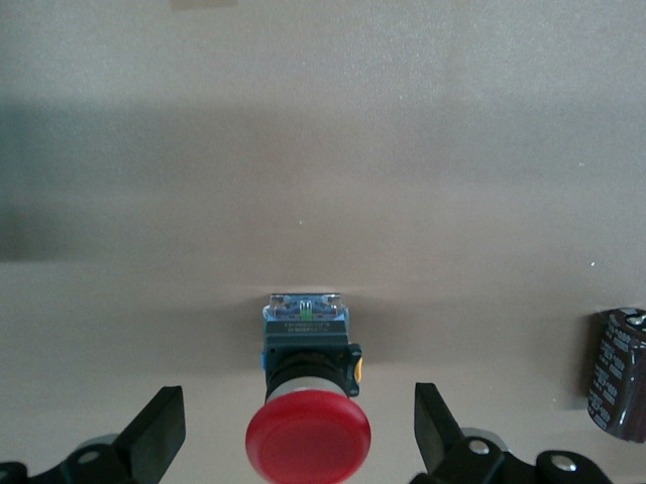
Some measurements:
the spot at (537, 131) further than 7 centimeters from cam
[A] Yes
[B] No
A
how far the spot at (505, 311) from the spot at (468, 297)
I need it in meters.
0.021 meters
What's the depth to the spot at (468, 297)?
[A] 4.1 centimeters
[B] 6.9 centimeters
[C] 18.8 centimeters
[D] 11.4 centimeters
C
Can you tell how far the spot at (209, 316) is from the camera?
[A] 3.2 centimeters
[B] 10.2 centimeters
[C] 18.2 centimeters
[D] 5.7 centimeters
C
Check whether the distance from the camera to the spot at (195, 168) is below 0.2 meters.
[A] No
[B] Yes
B
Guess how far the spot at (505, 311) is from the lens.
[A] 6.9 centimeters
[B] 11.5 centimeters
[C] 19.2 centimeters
C
